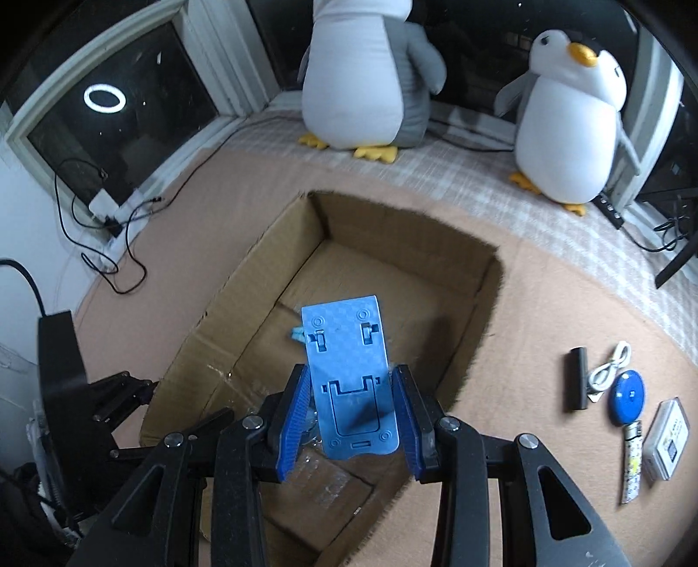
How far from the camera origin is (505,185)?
0.265 metres

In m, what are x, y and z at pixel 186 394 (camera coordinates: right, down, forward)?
(-0.137, 0.076, 0.185)

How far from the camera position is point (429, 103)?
273mm

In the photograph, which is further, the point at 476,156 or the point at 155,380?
the point at 476,156

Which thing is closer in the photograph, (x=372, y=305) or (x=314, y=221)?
(x=372, y=305)

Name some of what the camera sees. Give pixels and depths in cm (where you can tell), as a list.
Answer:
- open cardboard box (485,279): 18.0 cm
- flat blue plastic phone stand (349,374): 12.5 cm
- black bar (578,378)
- round blue case (627,396)
- white cable (607,368)
- lighter (633,463)

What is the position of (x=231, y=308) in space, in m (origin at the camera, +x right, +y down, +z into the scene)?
(-0.095, 0.005, 0.200)

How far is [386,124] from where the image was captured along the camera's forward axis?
27.6 centimetres

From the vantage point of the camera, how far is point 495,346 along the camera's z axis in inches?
7.62

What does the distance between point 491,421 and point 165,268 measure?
0.413 m

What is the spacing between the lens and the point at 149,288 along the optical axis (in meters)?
0.301

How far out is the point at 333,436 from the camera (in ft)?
0.395

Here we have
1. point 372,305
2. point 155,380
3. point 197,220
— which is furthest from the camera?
point 197,220

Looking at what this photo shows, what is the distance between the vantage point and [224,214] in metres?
0.324

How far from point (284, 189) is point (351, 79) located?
0.166m

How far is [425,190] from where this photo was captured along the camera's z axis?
27.9 centimetres

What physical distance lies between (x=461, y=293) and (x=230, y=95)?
0.626 metres

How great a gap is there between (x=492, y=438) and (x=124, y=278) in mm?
498
